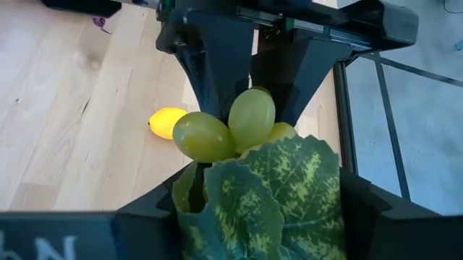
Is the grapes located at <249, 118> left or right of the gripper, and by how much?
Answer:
3 mm to the left
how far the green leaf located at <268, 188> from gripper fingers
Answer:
Around 40 mm
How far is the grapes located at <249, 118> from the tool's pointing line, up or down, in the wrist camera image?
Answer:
28 mm up
